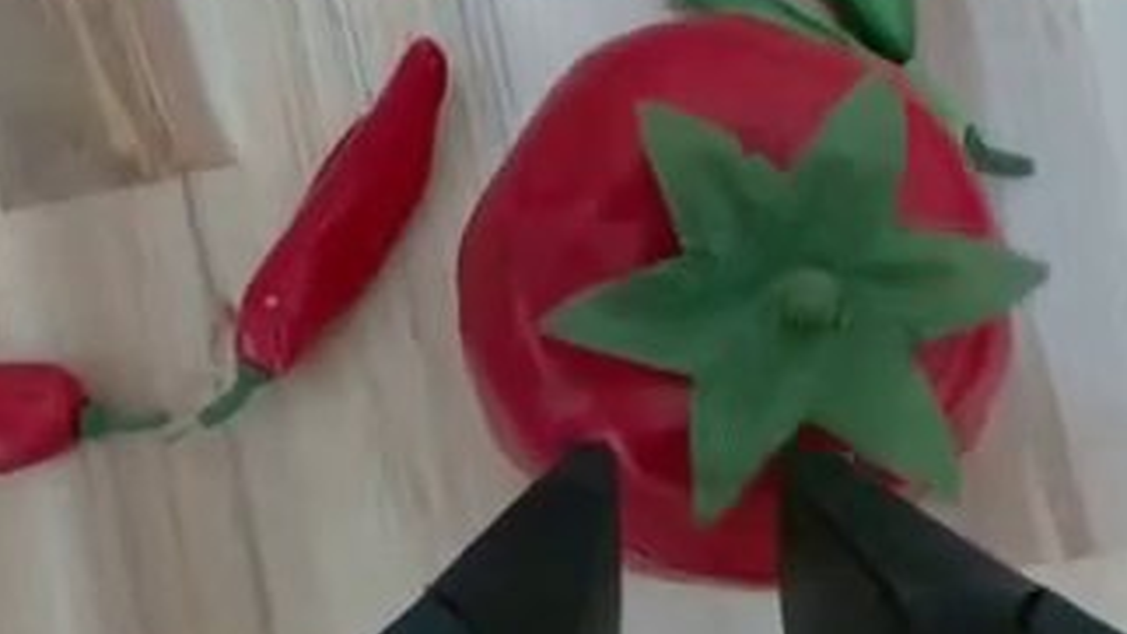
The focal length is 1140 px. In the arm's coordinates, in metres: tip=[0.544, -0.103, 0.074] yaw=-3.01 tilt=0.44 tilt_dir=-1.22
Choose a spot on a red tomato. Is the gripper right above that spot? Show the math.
Red tomato: at (733, 299)
Spot straight below the gripper: (696, 496)
Gap right in the picture: about 0.004 m
Gap up in the picture: about 0.020 m
Picture right, in the arm's axes = (cos(yaw), sin(yaw)) = (cos(-3.01), sin(-3.01)) = (-0.991, -0.131)
Picture up, in the arm's axes = (-sin(yaw), cos(yaw)) = (0.131, -0.991)
Move = gap right * picture right + gap up * picture up = 0.004 * (-0.991, -0.131) + 0.020 * (0.131, -0.991) = (-0.001, -0.020) m
New position = tip + move = (0.544, -0.103) + (-0.001, -0.020) = (0.543, -0.123) m
Distance to move = sqrt((-0.001)^2 + (-0.020)^2) = 0.02002 m
Lined up (within 0.02 m)? 0.02002 >= 0.02, so no
